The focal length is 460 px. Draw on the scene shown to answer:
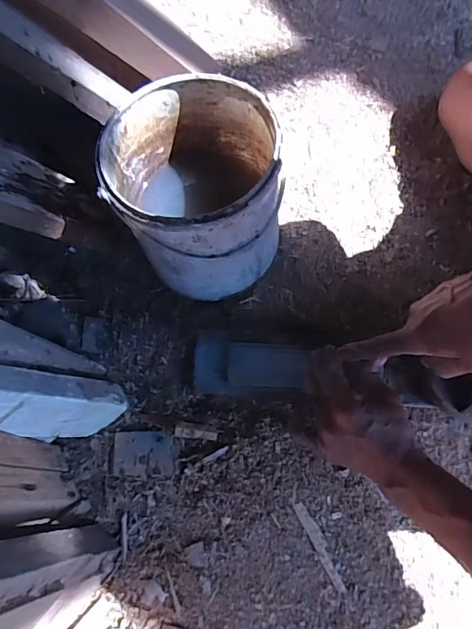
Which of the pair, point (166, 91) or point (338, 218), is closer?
point (166, 91)

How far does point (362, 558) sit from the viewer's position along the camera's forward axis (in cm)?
51.9

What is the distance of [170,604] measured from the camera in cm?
50.4

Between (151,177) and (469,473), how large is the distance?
0.521 metres

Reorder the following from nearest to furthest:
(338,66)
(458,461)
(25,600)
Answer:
(25,600) → (458,461) → (338,66)

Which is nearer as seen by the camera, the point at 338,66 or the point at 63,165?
the point at 63,165

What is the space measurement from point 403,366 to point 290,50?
20.43 inches

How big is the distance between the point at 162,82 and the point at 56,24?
108mm

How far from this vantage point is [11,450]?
44.1 centimetres

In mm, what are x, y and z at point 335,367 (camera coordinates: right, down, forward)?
(105, 56, 485)

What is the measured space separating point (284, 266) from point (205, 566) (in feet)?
1.206

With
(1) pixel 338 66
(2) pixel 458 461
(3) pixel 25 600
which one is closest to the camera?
(3) pixel 25 600

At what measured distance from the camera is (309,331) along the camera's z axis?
576 mm

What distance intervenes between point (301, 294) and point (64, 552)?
383 mm

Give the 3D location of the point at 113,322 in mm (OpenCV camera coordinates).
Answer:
(-158, 10, 594)

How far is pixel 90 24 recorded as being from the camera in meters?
0.454

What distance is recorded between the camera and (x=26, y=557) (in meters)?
0.363

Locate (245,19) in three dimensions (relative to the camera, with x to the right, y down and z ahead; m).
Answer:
(0.014, -0.463, 0.724)

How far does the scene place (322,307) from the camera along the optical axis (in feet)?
1.931

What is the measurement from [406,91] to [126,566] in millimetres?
745

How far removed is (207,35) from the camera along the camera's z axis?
2.333 feet

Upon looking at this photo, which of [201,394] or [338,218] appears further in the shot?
[338,218]

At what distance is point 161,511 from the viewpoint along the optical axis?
0.531 meters
